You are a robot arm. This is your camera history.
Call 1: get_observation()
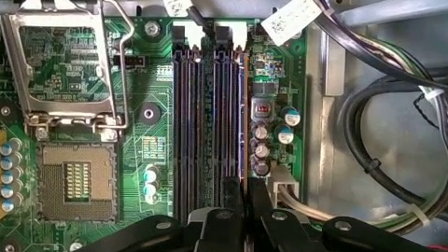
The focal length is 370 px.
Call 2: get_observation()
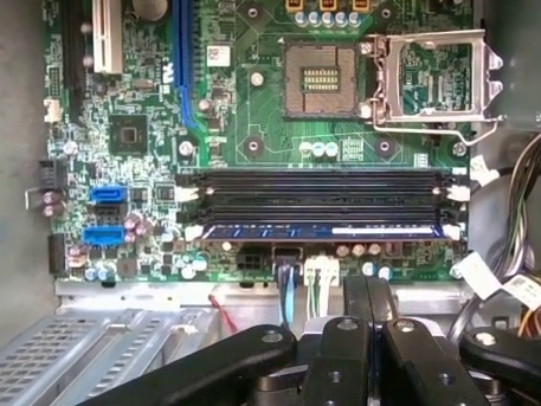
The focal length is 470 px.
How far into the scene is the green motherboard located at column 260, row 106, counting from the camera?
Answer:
26.9 centimetres.
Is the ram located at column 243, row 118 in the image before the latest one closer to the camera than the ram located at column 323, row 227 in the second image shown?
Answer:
Yes.
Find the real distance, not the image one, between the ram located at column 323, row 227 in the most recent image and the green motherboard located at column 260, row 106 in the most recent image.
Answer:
7.7 centimetres.
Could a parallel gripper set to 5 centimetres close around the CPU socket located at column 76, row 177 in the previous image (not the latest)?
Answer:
Yes.
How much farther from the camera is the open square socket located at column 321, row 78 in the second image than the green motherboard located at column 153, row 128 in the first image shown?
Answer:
7.5 centimetres.
